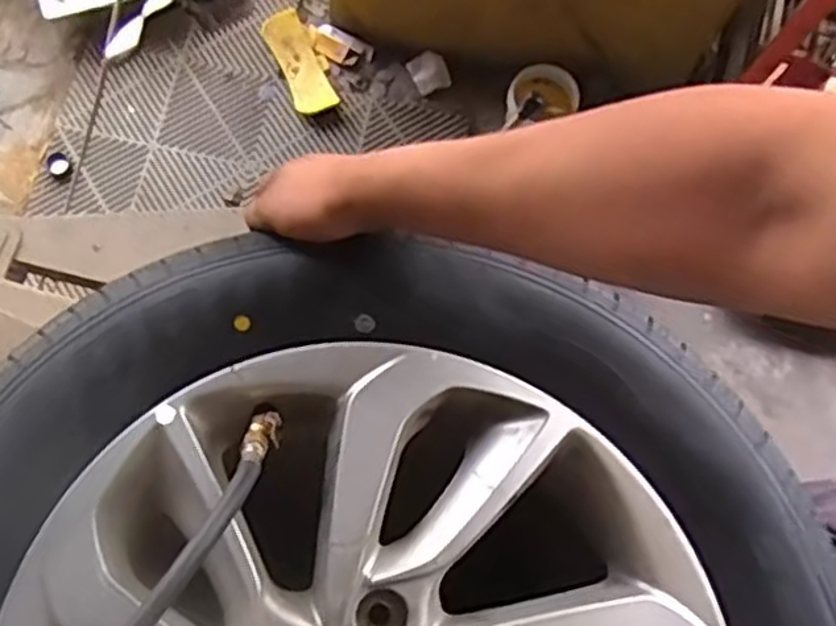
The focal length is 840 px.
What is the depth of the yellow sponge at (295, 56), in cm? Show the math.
Edges: (276, 13), (322, 113)
Real size ≈ 21.6 cm
Size in pixels = √((322 - 276)² + (113 - 13)²) = 110 px
Depth = focal length × real size / size in pixels = 840 × 21.6 / 110 = 164.9 cm
